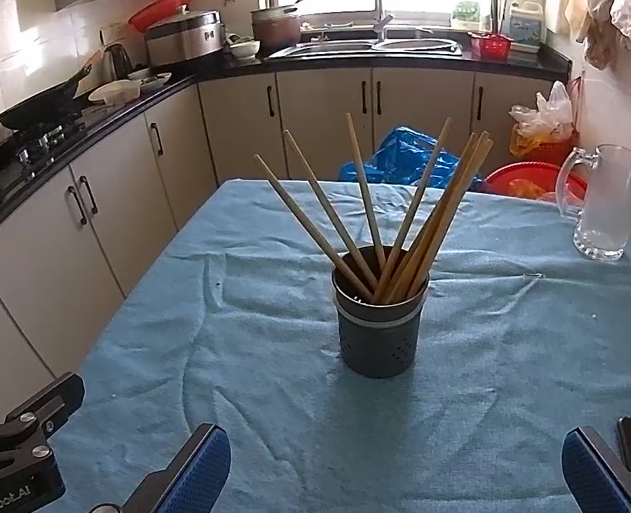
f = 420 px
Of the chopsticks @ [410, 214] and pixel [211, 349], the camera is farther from pixel [211, 349].
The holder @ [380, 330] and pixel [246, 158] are 155.1 centimetres apart.
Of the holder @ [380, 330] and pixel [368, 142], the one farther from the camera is pixel [368, 142].
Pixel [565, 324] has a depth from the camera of 39.7 centimetres.
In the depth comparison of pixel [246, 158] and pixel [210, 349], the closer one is pixel [210, 349].
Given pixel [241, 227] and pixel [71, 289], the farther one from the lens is pixel [71, 289].
